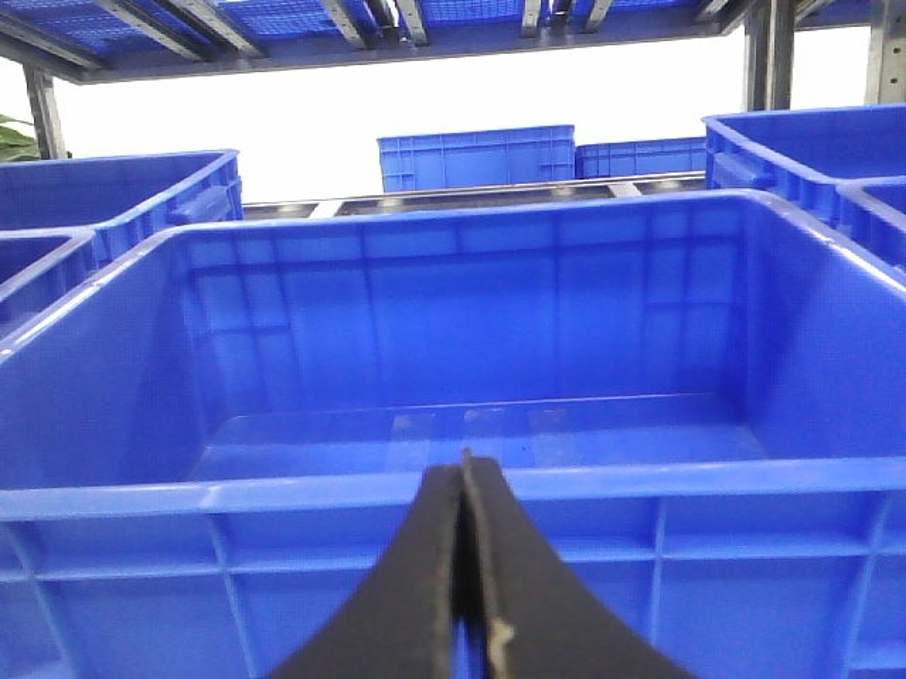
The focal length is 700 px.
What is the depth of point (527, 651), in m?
0.065
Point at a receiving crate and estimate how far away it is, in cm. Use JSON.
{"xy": [74, 191], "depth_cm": 83.5}
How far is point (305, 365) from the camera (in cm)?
54.5
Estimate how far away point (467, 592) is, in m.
0.095
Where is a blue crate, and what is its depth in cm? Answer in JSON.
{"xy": [530, 154], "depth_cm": 151.1}
